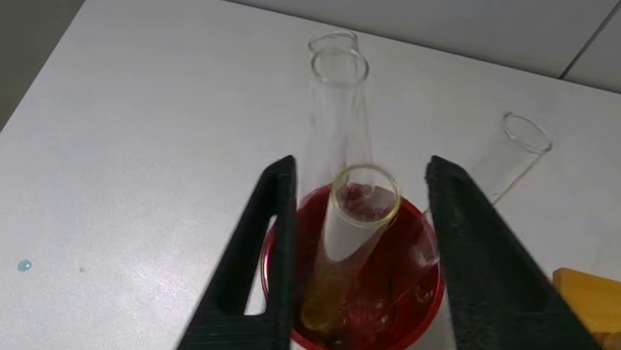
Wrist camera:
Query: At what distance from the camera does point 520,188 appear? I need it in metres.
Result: Roughly 0.325 metres from the viewpoint.
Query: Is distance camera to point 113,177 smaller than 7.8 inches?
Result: nope
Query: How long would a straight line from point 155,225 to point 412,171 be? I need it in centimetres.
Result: About 17.9 centimetres.
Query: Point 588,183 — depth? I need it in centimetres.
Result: It's roughly 32.6 centimetres from the lens.
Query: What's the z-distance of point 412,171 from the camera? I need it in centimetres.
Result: That's 33.0 centimetres.
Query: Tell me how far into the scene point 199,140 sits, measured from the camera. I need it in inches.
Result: 13.3 inches, roughly.
